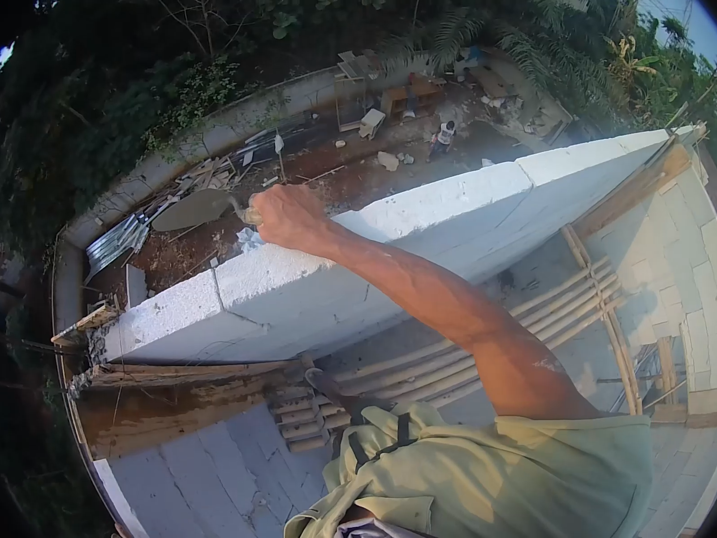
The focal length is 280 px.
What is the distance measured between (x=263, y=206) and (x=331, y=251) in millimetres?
118

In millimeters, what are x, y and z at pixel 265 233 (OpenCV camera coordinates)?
(-134, -51, 379)

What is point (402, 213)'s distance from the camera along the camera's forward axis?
1.376 feet

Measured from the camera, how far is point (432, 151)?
310.43 inches

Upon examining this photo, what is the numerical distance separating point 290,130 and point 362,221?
8.081m

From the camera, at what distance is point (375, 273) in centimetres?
34.3

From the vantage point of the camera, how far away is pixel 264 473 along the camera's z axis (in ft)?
2.838

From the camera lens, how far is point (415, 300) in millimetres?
332

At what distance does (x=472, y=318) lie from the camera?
0.300m

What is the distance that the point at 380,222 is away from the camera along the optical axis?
0.414 meters

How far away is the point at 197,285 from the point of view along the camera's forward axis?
37.7 cm

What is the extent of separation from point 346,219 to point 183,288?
0.283m

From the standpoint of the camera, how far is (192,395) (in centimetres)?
69.6

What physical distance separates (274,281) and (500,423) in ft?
1.096

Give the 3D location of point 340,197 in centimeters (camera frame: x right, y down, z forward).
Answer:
(-47.2, -181.8, 691.9)

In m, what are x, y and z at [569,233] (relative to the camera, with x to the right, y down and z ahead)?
(1.683, -0.287, 1.725)

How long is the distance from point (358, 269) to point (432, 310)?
105mm

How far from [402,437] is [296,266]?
1.307ft
